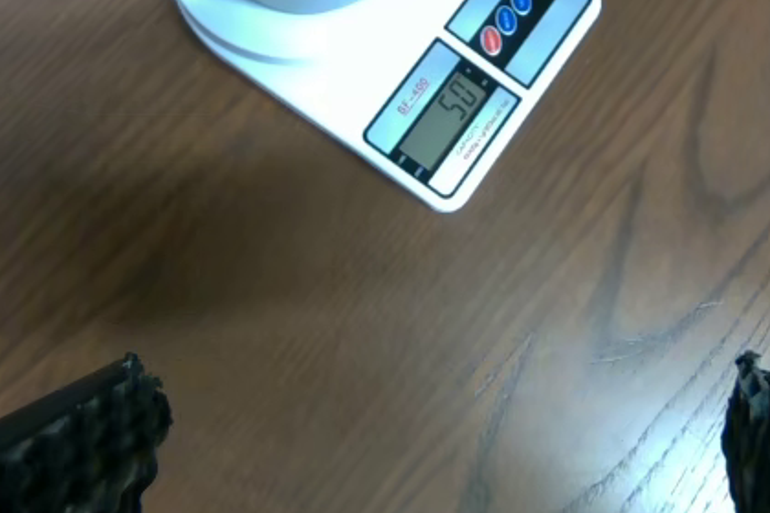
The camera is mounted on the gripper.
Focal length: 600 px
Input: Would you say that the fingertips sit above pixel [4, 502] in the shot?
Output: Yes.
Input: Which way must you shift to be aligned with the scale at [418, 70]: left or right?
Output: Confirmed: left.
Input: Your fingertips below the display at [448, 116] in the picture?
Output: Yes.
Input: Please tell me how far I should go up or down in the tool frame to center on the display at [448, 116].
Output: Go 27 millimeters down.
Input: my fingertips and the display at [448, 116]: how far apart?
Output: Around 223 millimeters, I'd say.
